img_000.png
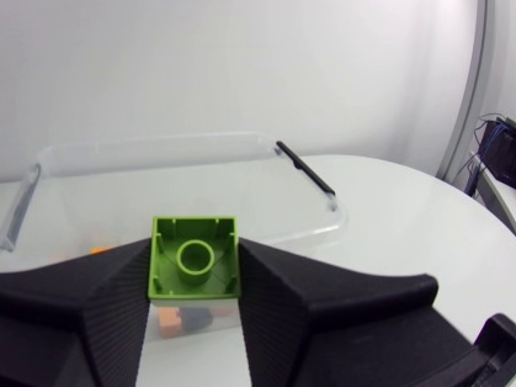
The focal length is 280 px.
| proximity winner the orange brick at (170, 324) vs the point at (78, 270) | point at (78, 270) |
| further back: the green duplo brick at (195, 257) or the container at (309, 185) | container |
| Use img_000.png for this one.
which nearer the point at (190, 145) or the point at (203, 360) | point at (203, 360) |
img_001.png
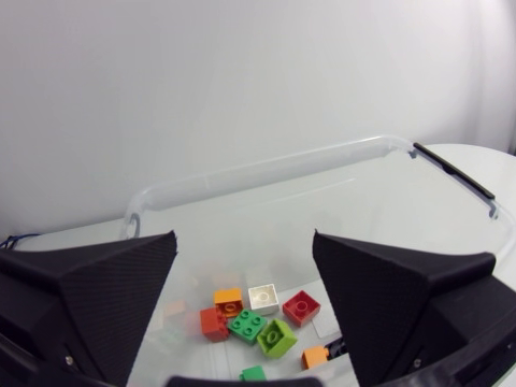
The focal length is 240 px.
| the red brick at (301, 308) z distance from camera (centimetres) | 26 |
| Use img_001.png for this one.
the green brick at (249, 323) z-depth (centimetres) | 25 |
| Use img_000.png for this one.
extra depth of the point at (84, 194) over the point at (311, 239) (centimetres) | 7 |
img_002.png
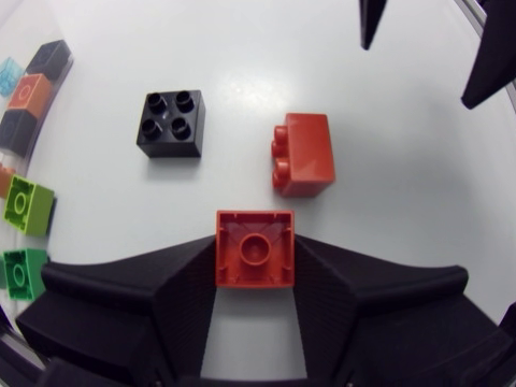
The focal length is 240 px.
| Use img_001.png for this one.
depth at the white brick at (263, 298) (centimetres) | 27 |
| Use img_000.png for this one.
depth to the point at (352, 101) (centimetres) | 72 |
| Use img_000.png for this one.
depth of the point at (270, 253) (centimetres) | 8 |
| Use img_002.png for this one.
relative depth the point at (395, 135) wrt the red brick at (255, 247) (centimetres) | 4 |
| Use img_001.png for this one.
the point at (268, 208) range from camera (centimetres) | 24 |
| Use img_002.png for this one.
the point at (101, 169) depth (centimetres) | 12 |
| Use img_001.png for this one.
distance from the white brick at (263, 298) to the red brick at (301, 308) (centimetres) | 5 |
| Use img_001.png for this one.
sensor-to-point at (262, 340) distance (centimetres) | 22 |
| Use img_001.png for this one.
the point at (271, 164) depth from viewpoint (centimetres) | 22 |
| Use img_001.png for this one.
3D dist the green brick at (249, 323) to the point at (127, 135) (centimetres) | 38 |
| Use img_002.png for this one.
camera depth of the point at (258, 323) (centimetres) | 11 |
